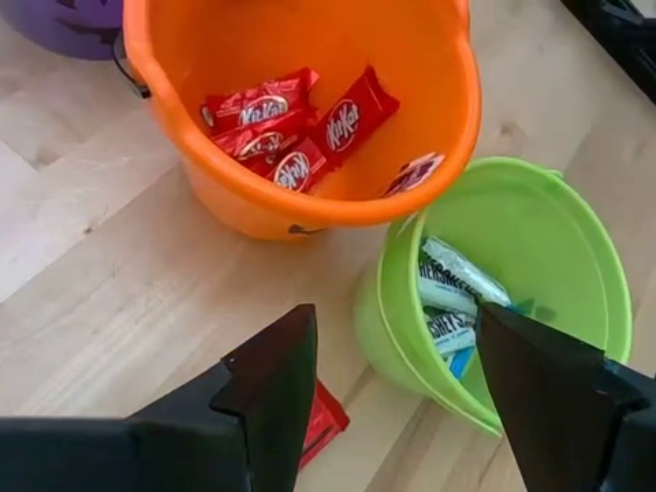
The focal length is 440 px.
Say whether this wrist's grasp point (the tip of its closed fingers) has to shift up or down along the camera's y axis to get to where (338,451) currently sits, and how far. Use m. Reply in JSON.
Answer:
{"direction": "down", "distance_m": 0.115}

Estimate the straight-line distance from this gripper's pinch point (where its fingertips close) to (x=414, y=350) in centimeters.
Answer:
11.0

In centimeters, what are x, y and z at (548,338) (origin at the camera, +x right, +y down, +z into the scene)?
(4.2, 1.7, 8.1)

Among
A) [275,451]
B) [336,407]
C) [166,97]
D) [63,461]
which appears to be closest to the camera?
[63,461]

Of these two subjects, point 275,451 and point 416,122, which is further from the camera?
point 416,122

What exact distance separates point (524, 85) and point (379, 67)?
245mm

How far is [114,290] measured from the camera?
27.3cm

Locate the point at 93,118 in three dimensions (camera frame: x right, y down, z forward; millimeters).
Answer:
(-152, -83, 297)

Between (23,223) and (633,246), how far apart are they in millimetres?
519

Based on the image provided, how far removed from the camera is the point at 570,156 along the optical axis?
440 millimetres

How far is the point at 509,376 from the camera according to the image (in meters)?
0.085

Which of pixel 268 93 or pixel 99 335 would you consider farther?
pixel 268 93

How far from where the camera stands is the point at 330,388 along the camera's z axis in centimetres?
29.8

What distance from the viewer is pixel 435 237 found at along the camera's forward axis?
316mm

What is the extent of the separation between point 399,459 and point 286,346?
26.1 cm

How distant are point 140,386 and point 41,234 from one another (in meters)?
0.106

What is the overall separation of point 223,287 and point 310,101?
14.3 centimetres

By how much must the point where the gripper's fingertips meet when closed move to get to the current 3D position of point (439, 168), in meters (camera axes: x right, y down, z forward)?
(0.038, -0.058, 0.104)

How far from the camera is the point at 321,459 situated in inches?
11.18

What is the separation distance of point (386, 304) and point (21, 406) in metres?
0.203

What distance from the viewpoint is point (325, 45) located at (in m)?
0.288

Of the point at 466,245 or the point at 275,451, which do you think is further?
the point at 466,245

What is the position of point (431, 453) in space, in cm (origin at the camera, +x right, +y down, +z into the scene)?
(7.4, 14.7, 30.8)

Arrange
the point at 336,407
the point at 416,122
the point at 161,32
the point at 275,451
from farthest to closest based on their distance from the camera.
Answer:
the point at 336,407
the point at 416,122
the point at 161,32
the point at 275,451

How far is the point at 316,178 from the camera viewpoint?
32.6cm

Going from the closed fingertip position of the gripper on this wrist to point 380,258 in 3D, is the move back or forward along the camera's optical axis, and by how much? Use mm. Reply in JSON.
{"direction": "forward", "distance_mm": 130}

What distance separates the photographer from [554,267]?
0.287 m
